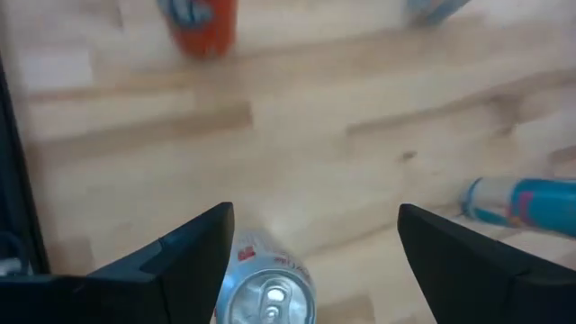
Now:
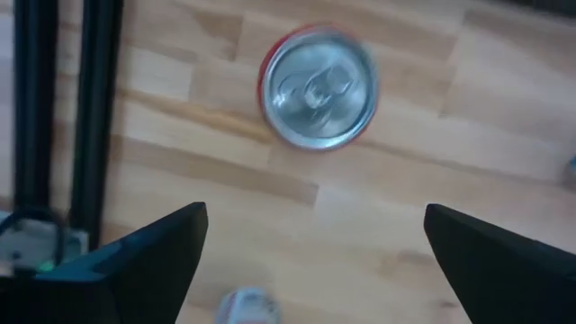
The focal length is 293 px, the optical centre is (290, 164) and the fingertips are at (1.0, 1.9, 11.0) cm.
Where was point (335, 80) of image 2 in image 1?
out of view
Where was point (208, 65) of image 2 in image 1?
[100, 42]
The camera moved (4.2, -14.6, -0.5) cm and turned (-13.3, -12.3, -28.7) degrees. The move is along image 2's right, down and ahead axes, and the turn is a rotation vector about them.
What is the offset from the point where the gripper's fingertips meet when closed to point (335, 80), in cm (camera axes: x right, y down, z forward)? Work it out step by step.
In image 1: out of view, so can't triangulate
Depth by eye ≈ 14.1 cm
Right of the camera = (x - centre x) * depth / focal length = (335 - 290) * 14.1 / 293 = 2.2 cm
Down from the camera = (y - centre y) * depth / focal length = (80 - 164) * 14.1 / 293 = -4.0 cm
From the fingertips = (right, down, depth) - fingertips = (2.2, -4.0, 14.1) - (1.0, 1.9, 11.0) = (1.2, -5.9, 3.1) cm
Between the fingers? no
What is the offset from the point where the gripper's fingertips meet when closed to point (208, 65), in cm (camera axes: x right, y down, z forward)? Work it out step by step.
In image 1: (100, 42)
Lens distortion: small
Corrected for the turn = (100, 42) rotated by (13.3, 12.3, 28.7) degrees = (256, -101)
Shift in y = -101 - 65 = -166 px
Pixels from centre = -101 - 164 = -265 px
Depth = (focal length * move down - pixels from centre * move ahead) / shift = (293 * (-14.6) - (-265) * (-0.5)) / (-166) = (-4277.8 - 132.5) / (-166) = -4410.3 / (-166) = 26.6 cm
Right of the camera = (x - centre x) * depth / focal length = (208 - 290) * 26.6 / 293 = -7.4 cm
Down from the camera = (y - centre y) * depth / focal length = (65 - 164) * 26.6 / 293 = -9.0 cm
From the fingertips = (right, down, depth) - fingertips = (-7.4, -9.0, 26.6) - (1.0, 1.9, 11.0) = (-8.4, -10.9, 15.6) cm
Between the fingers? no
